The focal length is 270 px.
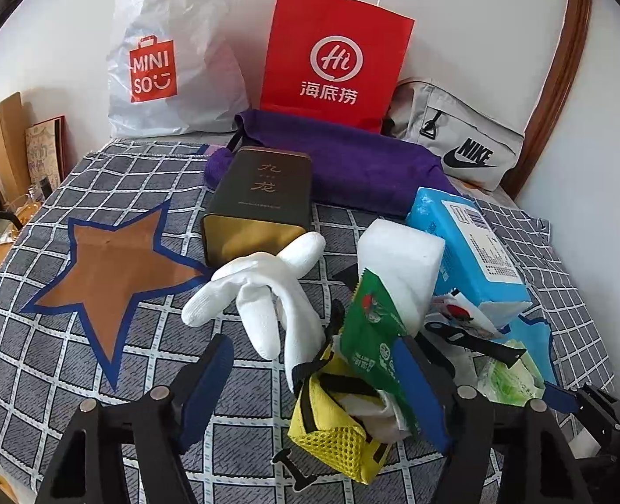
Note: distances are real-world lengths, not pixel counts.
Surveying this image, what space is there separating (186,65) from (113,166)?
6.77 inches

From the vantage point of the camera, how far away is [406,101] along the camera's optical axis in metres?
0.445

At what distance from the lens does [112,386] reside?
128 millimetres

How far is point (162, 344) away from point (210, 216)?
9.7cm

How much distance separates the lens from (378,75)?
14.93 inches

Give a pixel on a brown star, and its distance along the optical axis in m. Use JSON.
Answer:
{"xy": [108, 275], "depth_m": 0.185}

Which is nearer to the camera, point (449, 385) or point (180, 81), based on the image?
point (449, 385)

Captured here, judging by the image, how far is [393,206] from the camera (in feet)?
1.018

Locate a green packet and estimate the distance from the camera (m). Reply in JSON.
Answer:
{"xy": [375, 341], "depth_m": 0.130}

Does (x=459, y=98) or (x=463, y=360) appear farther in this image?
(x=459, y=98)

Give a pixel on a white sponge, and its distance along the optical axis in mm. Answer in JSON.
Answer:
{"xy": [402, 252], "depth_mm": 151}

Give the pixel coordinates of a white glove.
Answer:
(270, 288)

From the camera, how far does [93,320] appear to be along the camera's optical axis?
0.155m

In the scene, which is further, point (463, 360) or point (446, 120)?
point (446, 120)

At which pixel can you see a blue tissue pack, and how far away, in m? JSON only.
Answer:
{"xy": [472, 249], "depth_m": 0.220}

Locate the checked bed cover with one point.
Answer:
(33, 358)

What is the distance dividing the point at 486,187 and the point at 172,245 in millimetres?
628

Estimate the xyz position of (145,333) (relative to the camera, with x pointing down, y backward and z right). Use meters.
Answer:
(0.057, -0.161, -0.119)

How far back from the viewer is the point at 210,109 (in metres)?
0.359

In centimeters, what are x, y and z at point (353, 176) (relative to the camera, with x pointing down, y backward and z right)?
(-10.5, -36.5, 6.0)

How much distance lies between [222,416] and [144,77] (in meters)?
0.426

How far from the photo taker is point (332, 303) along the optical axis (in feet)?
0.711

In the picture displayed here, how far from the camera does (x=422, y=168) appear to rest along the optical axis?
1.428 ft
